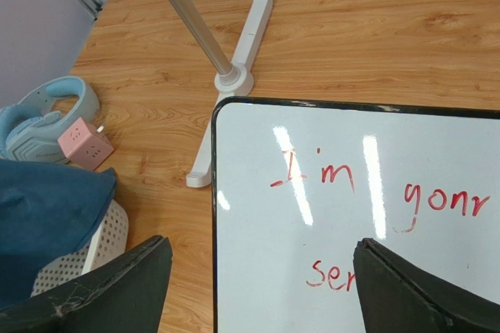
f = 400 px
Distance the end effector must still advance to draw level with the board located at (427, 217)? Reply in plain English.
In the pointing direction, the distance still to close between the jaws and the board located at (427, 217) is 0.095 metres.
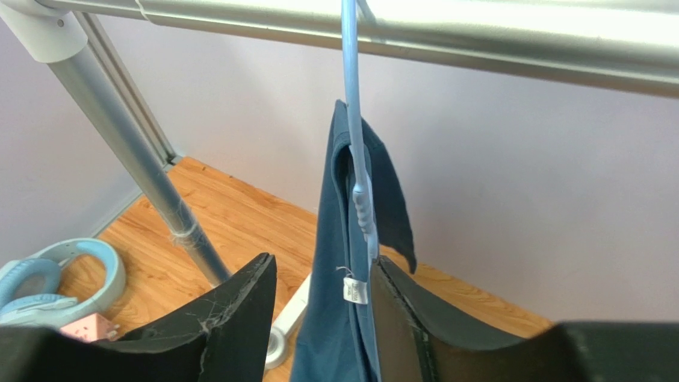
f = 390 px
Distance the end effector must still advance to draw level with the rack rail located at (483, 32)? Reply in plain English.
In the pointing direction, the distance still to close between the jaws and the rack rail located at (483, 32) is 0.008 metres.
